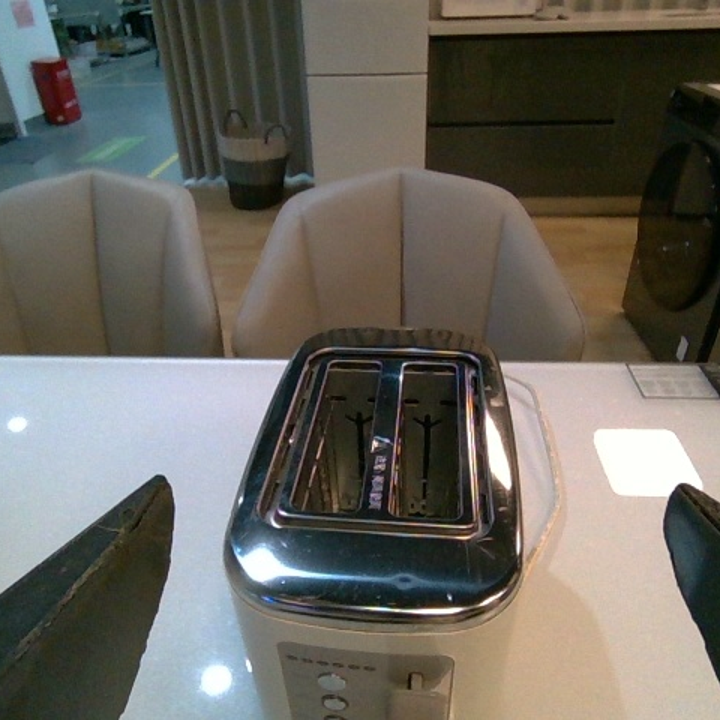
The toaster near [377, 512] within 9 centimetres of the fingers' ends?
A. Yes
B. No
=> B
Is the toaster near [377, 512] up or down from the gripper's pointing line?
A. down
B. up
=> A
